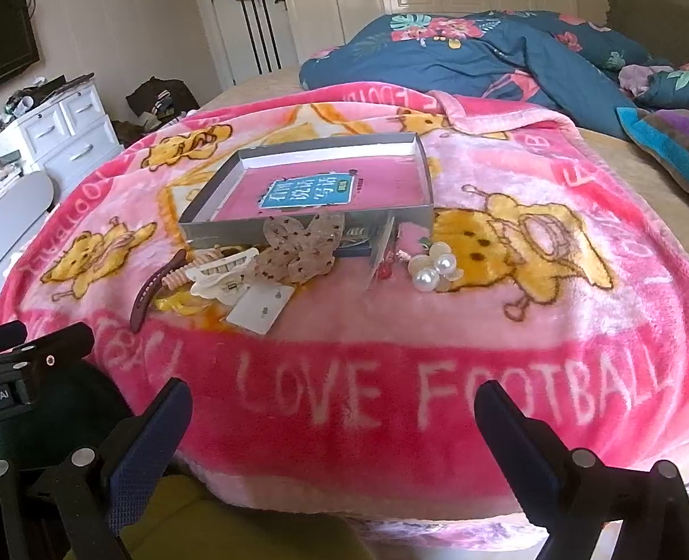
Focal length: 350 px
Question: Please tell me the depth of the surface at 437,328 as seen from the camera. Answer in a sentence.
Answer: That's 10.7 inches.

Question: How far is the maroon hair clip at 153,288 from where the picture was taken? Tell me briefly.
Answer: Close to 13.0 inches.

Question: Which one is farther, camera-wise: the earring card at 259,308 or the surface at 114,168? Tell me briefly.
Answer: Probably the surface at 114,168.

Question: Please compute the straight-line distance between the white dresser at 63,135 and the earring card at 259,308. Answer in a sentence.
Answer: My estimate is 61.7 inches.

